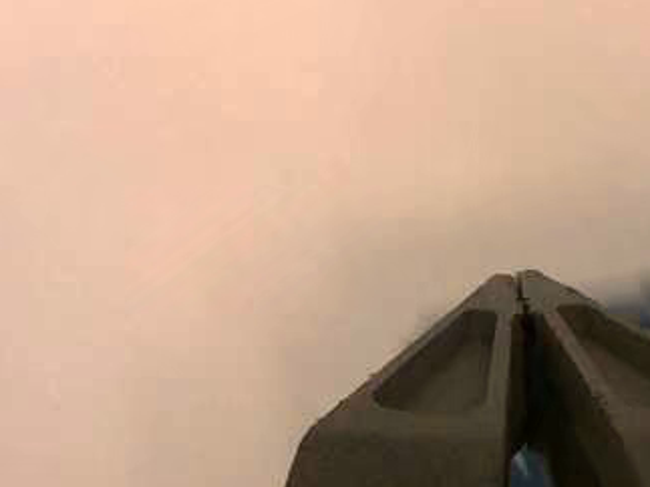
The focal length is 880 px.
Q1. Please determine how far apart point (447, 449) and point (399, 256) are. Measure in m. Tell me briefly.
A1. The real-world distance between point (447, 449) and point (399, 256) is approximately 0.394 m.

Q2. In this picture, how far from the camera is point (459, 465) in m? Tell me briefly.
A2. Relative to the camera, point (459, 465) sits at a depth of 0.080 m.

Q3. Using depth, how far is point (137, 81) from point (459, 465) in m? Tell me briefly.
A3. The vector from point (137, 81) to point (459, 465) has a length of 0.465 m.

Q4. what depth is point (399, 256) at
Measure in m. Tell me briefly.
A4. Relative to the camera, point (399, 256) sits at a depth of 0.475 m.

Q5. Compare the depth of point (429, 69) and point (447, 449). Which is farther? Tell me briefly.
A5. Of the two, point (429, 69) and point (447, 449), the farther is point (429, 69).

